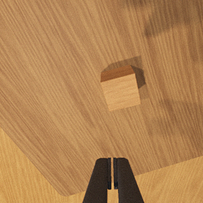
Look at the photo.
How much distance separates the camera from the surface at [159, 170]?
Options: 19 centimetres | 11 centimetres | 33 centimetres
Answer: 33 centimetres
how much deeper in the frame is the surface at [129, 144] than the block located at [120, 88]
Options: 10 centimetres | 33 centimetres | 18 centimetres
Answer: 10 centimetres
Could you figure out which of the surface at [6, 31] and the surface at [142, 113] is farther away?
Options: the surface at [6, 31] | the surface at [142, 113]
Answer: the surface at [142, 113]
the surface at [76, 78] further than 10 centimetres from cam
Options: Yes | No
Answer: Yes
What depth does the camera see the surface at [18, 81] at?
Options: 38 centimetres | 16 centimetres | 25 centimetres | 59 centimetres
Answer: 25 centimetres
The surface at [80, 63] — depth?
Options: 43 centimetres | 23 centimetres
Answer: 23 centimetres
